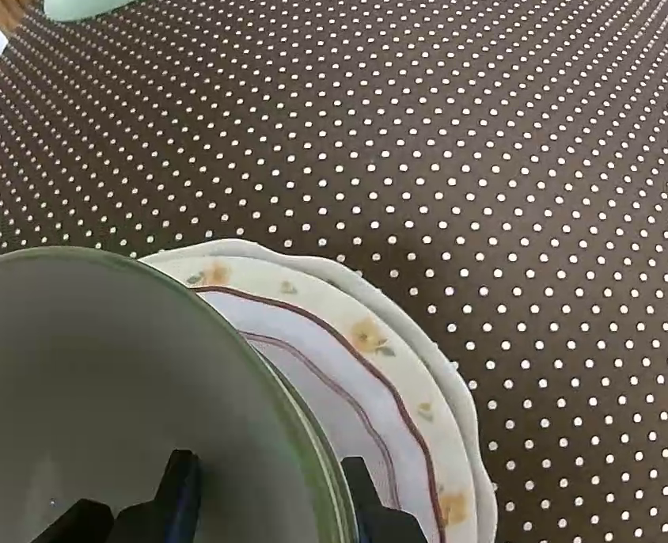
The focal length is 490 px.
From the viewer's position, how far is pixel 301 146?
257mm

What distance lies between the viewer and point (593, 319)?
205mm

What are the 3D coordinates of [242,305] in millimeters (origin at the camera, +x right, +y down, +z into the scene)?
(-31, 12, 165)

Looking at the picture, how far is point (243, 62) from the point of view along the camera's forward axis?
29.5cm

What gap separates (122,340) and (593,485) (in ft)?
0.63

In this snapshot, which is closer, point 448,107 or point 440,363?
point 440,363

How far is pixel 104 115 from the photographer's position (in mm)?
289

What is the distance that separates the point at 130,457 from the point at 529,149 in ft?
0.79

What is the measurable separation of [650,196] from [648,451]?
13.7cm

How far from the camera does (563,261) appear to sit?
0.22m

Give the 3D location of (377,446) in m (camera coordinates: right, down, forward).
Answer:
(0.014, 0.053, 0.142)

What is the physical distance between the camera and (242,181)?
0.822ft

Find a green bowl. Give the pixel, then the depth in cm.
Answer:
[45, 437], 10.8 cm

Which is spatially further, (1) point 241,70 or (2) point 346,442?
(1) point 241,70

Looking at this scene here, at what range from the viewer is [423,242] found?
22.7 centimetres

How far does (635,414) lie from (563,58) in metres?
0.23

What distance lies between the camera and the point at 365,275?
0.22 m

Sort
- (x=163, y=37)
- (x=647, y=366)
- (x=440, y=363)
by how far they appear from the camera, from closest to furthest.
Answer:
(x=440, y=363) < (x=647, y=366) < (x=163, y=37)
